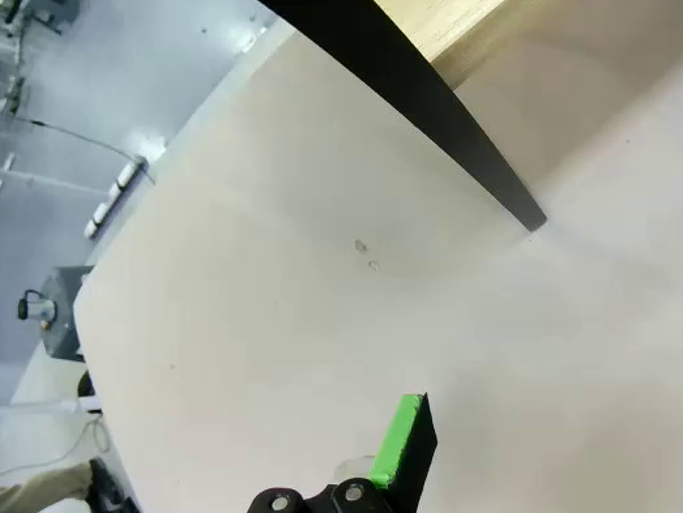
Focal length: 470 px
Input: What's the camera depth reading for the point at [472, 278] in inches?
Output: 8.9 inches.
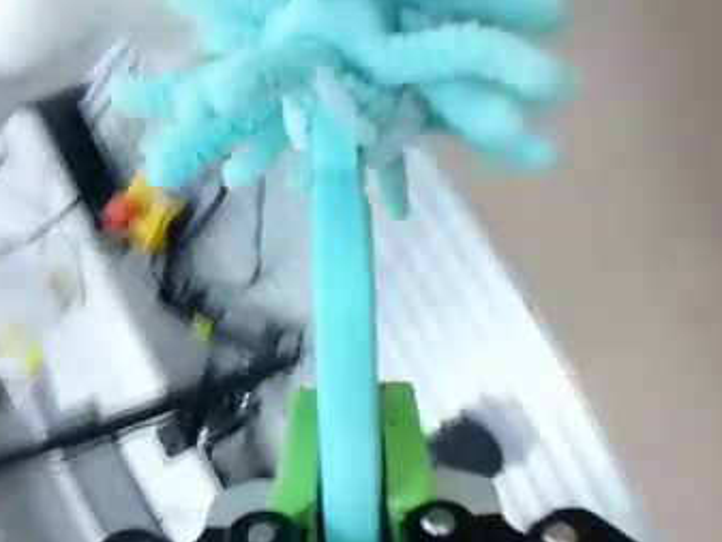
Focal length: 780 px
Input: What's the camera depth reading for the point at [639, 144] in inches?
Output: 19.2 inches.
